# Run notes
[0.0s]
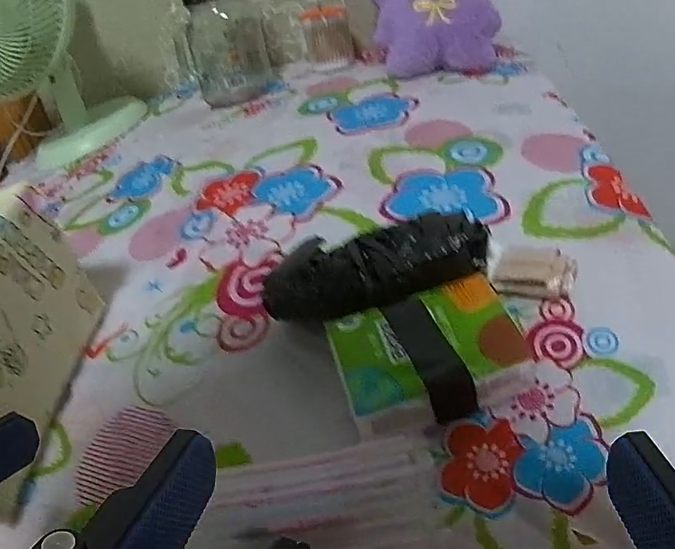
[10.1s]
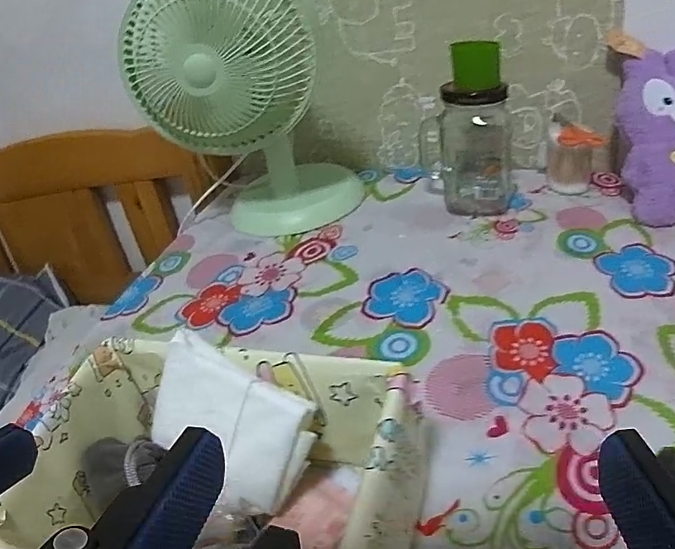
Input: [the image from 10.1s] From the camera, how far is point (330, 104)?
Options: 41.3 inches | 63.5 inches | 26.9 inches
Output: 26.9 inches
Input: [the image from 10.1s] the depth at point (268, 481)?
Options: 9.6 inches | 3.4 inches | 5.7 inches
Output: 9.6 inches
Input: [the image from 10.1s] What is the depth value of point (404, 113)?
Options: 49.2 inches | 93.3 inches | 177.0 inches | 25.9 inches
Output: 25.9 inches
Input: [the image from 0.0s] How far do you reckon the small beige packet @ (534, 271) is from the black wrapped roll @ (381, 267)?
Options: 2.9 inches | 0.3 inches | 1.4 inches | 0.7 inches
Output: 2.9 inches
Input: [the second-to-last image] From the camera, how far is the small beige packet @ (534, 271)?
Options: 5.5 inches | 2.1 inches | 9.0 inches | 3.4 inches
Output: 9.0 inches
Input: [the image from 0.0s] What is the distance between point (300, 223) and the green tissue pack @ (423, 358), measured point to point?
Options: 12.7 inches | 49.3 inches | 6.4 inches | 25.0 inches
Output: 6.4 inches
